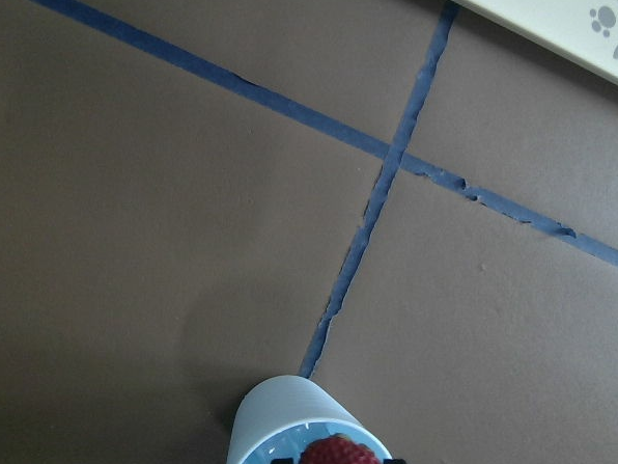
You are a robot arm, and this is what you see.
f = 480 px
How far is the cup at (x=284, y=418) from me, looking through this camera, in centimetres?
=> 20.7 centimetres
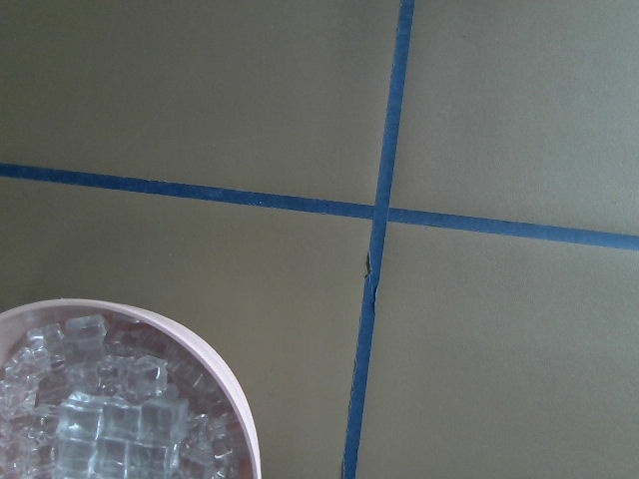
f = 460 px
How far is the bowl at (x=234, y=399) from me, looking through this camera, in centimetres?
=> 24.0 centimetres
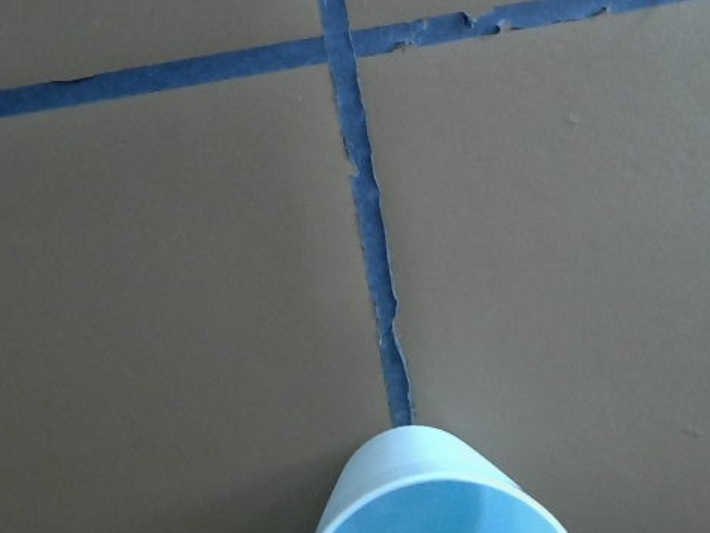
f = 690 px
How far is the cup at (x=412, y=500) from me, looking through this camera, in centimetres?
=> 25.4 centimetres
